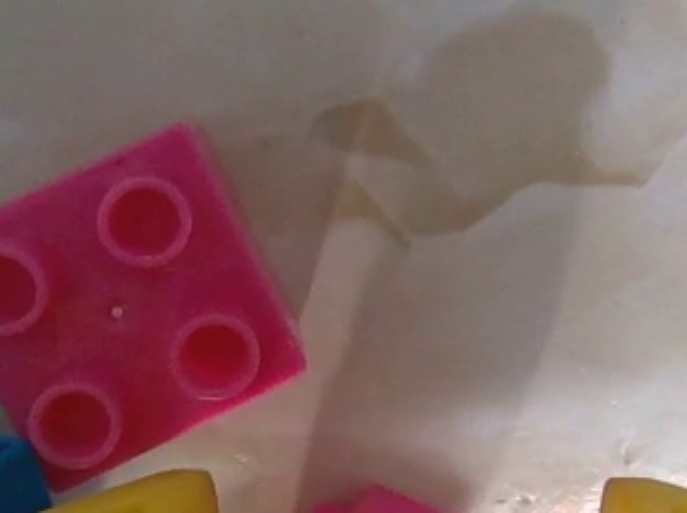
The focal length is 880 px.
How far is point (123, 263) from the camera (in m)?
0.090
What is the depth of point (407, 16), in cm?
11.5
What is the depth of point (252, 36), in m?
0.112
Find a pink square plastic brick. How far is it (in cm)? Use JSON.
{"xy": [112, 303], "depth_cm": 9.2}
